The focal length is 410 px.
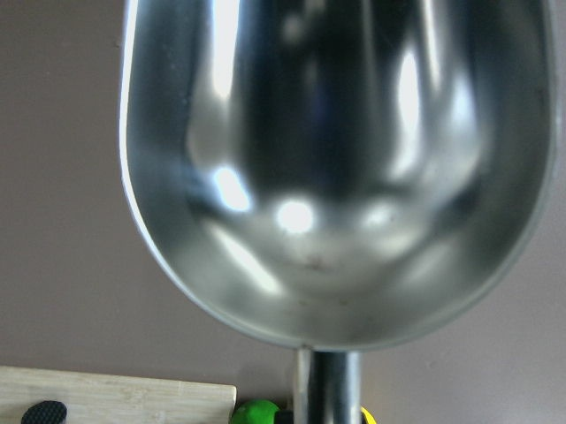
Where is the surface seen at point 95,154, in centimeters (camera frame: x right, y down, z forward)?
(-13.5, -4.0, 29.2)

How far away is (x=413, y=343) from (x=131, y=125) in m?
0.33

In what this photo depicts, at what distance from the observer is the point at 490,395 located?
403mm

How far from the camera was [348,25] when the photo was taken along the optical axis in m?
0.14

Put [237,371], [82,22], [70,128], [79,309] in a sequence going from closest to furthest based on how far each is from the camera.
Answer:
1. [82,22]
2. [70,128]
3. [79,309]
4. [237,371]

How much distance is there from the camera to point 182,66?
0.13m

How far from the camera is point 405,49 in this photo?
0.14m

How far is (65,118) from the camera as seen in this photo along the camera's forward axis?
0.28m

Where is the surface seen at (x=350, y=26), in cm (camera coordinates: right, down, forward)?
(2.3, -6.4, 14.1)

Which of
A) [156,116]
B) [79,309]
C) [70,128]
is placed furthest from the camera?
[79,309]

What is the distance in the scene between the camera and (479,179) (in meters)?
0.15

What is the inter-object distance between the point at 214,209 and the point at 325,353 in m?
0.06

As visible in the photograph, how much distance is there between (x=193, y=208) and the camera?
133 millimetres

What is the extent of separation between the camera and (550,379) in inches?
15.89

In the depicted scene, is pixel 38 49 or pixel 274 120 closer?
pixel 274 120

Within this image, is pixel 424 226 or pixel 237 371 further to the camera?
pixel 237 371

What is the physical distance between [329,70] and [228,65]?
3.5 centimetres

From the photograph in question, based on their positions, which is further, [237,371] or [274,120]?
[237,371]

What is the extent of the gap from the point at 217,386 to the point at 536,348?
30.2cm

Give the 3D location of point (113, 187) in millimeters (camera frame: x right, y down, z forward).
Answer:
(-126, -17, 301)

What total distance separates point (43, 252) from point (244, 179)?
246 mm

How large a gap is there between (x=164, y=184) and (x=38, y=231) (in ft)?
0.76

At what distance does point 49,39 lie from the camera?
26.5 cm
